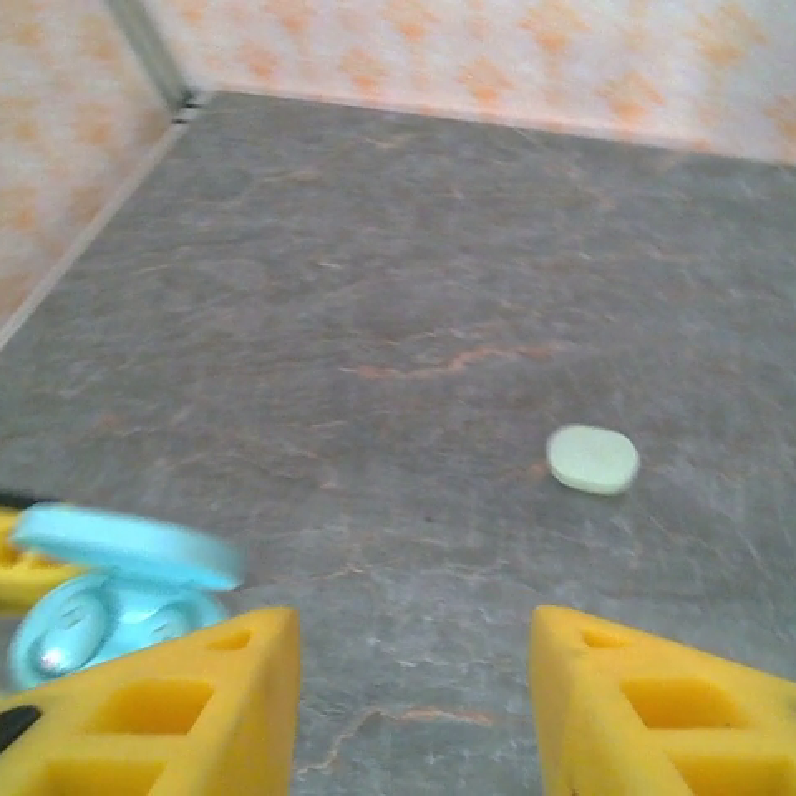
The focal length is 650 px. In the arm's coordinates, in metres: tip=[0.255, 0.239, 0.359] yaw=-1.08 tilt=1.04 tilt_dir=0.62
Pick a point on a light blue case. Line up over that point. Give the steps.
Light blue case: pixel (138, 597)
Spot straight below the gripper: (541, 763)
Gap right in the picture ≈ -0.095 m
Gap up in the picture ≈ 0.029 m
Picture right, in the arm's axes = (cos(yaw), sin(yaw)) = (cos(-1.08), sin(-1.08)) = (0.471, -0.882)
Picture up, in the arm's axes = (-sin(yaw), cos(yaw)) = (0.882, 0.471)
Move = gap right × picture right + gap up × picture up = -0.095 × (0.471, -0.882) + 0.029 × (0.882, 0.471) = (-0.019, 0.097) m
Target = tip + move = (0.255, 0.239) + (-0.019, 0.097) = (0.236, 0.336) m
Distance to move = √((-0.019)² + 0.097²) = 0.099 m
Already lined up (within 0.02 m)? 0.099 ≥ 0.02, so no
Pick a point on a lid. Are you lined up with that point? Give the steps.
Lid: pixel (168, 554)
Spot straight below the gripper: (541, 763)
Gap right in the picture ≈ -0.070 m
Gap up in the picture ≈ 0.032 m
Picture right, in the arm's axes = (cos(yaw), sin(yaw)) = (cos(-1.08), sin(-1.08)) = (0.471, -0.882)
Picture up, in the arm's axes = (-sin(yaw), cos(yaw)) = (0.882, 0.471)
Move = gap right × picture right + gap up × picture up = -0.070 × (0.471, -0.882) + 0.032 × (0.882, 0.471) = (-0.005, 0.077) m
Target = tip + move = (0.255, 0.239) + (-0.005, 0.077) = (0.250, 0.316) m
Distance to move = √((-0.005)² + 0.077²) = 0.077 m
Lined up (within 0.02 m)? 0.077 ≥ 0.02, so no
